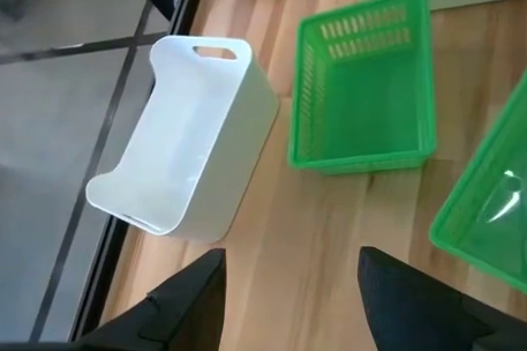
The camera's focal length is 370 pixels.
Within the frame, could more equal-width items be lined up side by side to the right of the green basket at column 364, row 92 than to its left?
no
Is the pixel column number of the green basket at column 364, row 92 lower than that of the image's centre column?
no
